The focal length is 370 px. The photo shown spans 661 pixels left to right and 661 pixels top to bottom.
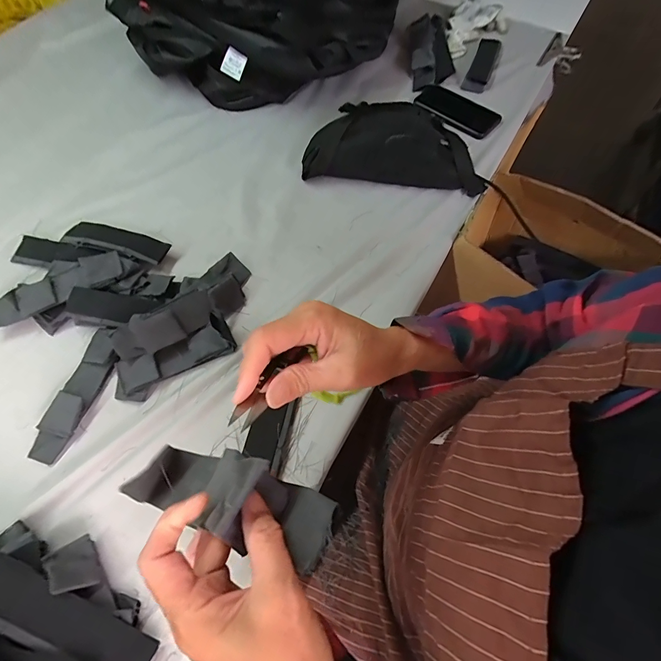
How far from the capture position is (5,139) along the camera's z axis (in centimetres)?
74.3

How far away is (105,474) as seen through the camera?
1.475 ft

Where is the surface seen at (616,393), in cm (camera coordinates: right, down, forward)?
(16.3, 3.6, 20.8)

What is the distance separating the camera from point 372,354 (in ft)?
0.810

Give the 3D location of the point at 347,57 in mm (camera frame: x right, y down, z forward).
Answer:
(30, -480, 643)

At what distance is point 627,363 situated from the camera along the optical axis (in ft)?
0.688

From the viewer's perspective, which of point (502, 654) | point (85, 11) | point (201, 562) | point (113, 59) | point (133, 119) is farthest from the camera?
point (85, 11)

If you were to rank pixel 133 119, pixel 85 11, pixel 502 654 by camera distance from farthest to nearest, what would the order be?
pixel 85 11 > pixel 133 119 > pixel 502 654

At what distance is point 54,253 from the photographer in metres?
0.588

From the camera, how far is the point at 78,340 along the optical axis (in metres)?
0.523

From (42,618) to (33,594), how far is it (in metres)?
0.024

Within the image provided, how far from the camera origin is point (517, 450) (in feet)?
0.755

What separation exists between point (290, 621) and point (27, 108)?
3.571ft

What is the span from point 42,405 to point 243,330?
0.276 meters

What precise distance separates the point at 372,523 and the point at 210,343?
1.035ft

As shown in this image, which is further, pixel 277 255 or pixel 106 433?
pixel 277 255

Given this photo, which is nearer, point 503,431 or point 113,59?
point 503,431

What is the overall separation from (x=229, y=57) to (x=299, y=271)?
44.3 centimetres

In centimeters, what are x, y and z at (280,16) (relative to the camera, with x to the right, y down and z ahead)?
(-8.4, -53.3, 62.0)

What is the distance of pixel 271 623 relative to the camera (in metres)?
0.184

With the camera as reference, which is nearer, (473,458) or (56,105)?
(473,458)

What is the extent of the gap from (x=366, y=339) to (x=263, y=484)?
116mm

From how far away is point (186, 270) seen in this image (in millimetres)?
566
